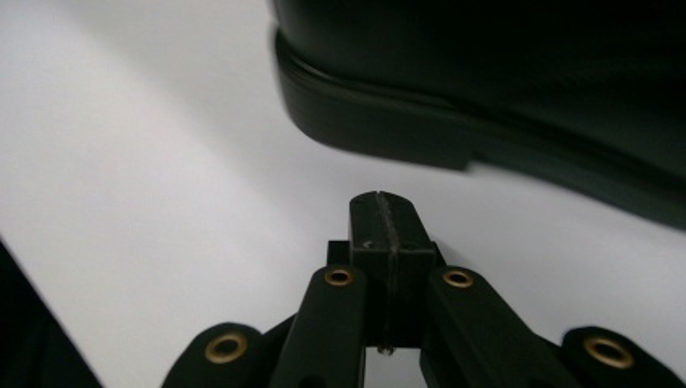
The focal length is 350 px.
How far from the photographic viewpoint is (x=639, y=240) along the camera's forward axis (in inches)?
5.54

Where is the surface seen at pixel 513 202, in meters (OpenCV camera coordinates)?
(0.076, 0.003, 0.154)

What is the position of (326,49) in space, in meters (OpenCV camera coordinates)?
(-0.005, -0.051, 0.122)

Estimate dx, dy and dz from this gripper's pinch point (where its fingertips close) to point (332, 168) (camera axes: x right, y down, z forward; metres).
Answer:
(-0.013, -0.021, 0.056)

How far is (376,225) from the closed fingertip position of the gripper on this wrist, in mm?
23

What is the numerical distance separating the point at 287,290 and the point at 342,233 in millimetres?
34

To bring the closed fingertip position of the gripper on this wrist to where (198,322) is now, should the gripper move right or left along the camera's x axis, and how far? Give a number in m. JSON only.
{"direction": "left", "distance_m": 0.069}

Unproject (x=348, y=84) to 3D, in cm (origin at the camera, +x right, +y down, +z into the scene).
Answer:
(0.3, -4.2, 13.3)

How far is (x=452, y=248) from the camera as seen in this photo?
0.486 ft

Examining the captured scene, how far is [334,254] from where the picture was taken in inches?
3.57

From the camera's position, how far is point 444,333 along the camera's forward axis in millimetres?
63

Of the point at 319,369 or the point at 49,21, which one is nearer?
the point at 319,369

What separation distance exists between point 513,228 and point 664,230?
58mm

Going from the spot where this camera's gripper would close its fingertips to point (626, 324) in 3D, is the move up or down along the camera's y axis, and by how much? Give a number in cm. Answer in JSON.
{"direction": "down", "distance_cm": 4.0}

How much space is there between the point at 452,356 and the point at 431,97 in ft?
0.298

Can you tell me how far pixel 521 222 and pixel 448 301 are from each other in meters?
0.102

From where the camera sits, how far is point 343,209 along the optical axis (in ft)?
0.526

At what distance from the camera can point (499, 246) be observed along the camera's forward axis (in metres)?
0.146

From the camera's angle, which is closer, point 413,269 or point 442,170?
point 413,269

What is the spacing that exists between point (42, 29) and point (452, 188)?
0.958 feet

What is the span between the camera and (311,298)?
0.067m

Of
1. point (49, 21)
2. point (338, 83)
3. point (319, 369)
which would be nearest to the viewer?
point (319, 369)

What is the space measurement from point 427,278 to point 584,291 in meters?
0.100

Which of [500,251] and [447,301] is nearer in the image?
[447,301]

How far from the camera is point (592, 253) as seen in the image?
0.140 metres

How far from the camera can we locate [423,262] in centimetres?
7.8

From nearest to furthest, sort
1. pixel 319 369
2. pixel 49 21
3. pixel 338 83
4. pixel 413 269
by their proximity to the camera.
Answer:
pixel 319 369 < pixel 413 269 < pixel 338 83 < pixel 49 21
